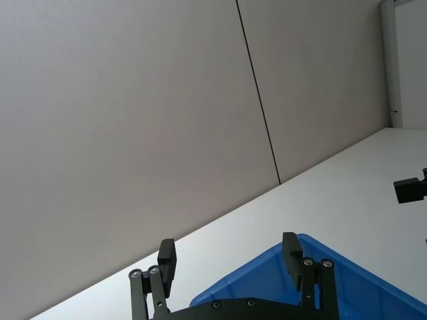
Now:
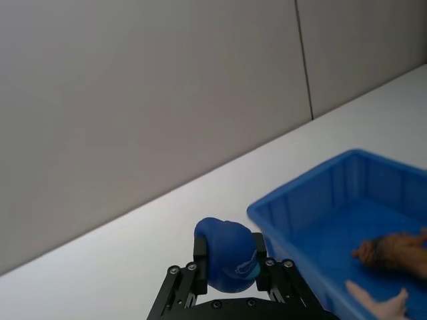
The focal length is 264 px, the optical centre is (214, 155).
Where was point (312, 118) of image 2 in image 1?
[279, 183]
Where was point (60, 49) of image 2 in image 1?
[27, 133]
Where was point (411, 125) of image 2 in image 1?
[366, 195]
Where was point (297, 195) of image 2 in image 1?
[242, 285]
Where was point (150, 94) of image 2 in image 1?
[115, 170]
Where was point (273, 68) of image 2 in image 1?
[238, 139]
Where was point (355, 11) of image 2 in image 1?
[313, 85]
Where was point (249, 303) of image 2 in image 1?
on the gripper
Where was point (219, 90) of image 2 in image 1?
[184, 162]
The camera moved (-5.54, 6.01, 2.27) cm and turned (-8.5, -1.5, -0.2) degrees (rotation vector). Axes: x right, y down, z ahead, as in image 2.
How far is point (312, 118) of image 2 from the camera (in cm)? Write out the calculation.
Same point in image 1: (279, 183)
Lens distortion: small
Without the rotation = (279, 183) rotated by (8.5, 1.5, 0.2) degrees = (286, 144)
Disparity in x = 286 - 312 = -26 px
Pixels from centre = 286 - 214 = 72 px
Depth = (focal length * move right - pixels from centre * move ahead) / disparity = (264 * (-5.54) - 72 * 2.27) / (-26) = (-1462.56 - 163.44) / (-26) = -1626 / (-26) = 62.5 cm
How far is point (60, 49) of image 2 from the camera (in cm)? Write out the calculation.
Same point in image 1: (27, 133)
Lens distortion: small
Without the rotation = (27, 133) rotated by (8.5, 1.5, 0.2) degrees = (33, 93)
Disparity in y = 93 - 49 = 44 px
Pixels from centre = 93 - 155 = -62 px
Depth = (focal length * move down - pixels from centre * move ahead) / disparity = (264 * 6.01 - (-62) * 2.27) / 44 = (1586.64 - (-140.74)) / 44 = 1727.38 / 44 = 39.3 cm
